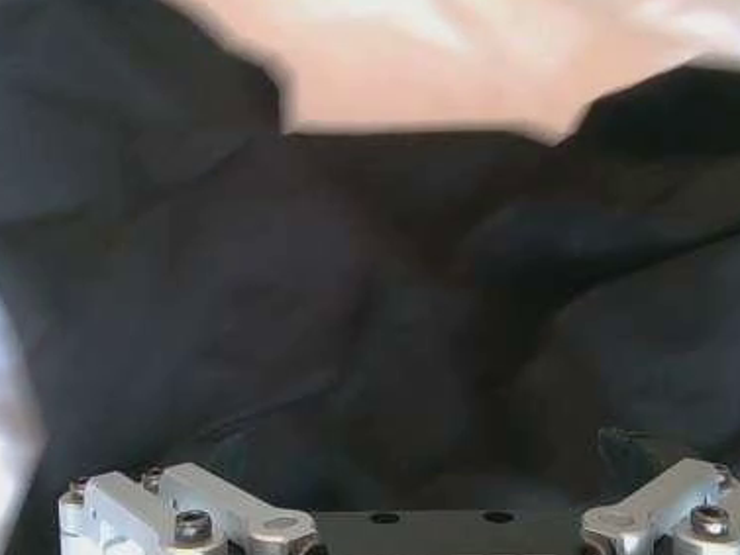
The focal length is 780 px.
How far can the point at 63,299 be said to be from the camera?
32.7cm

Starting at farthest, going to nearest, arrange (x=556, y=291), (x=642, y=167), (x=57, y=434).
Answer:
(x=642, y=167)
(x=556, y=291)
(x=57, y=434)

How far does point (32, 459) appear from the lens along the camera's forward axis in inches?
12.21

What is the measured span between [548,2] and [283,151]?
55.9 centimetres

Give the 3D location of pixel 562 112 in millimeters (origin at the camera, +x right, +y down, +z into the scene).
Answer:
(174, -149, 693)

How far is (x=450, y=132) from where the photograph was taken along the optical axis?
513mm

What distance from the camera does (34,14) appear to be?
37.2 cm

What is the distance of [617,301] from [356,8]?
0.390 meters

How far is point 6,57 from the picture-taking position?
0.364 metres

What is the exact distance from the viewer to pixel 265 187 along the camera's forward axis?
386 millimetres

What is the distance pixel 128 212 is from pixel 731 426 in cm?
29.0

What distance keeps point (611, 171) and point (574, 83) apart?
22.7 cm

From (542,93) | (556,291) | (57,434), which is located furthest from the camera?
(542,93)

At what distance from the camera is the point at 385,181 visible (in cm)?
47.1

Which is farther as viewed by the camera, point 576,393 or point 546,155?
point 546,155

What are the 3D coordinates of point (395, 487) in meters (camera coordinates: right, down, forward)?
(0.011, 0.087, 0.321)

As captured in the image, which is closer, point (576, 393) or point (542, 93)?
point (576, 393)

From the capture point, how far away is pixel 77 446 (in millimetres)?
301

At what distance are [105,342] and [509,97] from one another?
45.9 cm

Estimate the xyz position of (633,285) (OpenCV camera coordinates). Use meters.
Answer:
(0.133, 0.004, 0.387)

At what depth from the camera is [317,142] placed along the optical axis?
46.9 centimetres

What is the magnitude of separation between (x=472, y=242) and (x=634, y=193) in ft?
0.457
